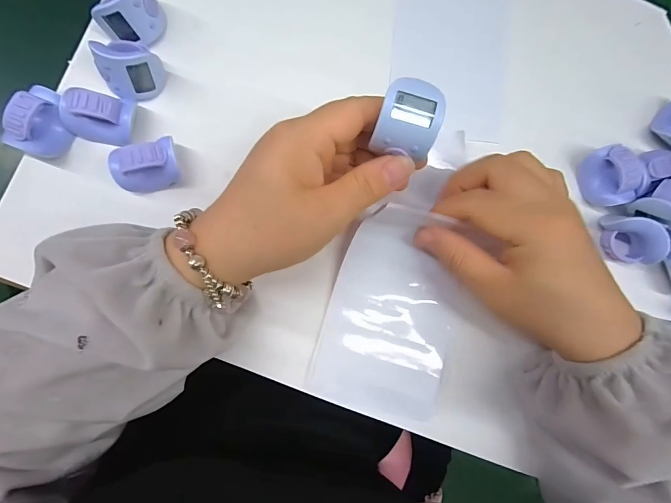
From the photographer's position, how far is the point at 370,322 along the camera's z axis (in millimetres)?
263

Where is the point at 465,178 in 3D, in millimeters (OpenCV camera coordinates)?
(78, -44, 219)

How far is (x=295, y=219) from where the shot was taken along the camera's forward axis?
0.173m

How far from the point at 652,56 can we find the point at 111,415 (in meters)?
0.442

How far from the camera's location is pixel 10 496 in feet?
0.606

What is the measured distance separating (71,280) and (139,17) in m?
0.175

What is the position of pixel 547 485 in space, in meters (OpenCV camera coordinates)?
(0.138, 0.152, 0.237)

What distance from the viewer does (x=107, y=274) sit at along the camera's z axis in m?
0.169

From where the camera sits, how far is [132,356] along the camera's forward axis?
6.61 inches

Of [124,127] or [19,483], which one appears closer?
[19,483]

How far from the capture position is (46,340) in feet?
0.558

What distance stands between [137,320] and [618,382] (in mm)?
236

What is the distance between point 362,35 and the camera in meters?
0.310

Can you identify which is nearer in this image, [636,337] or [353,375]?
[636,337]

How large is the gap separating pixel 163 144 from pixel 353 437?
0.278 metres

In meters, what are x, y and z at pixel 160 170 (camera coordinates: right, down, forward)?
(-0.109, -0.051, 0.228)

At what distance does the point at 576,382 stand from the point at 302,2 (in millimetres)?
333

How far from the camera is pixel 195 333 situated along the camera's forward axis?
18.7 cm

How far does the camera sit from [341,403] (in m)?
0.250

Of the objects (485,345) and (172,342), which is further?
(485,345)

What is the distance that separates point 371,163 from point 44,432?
21.3 centimetres
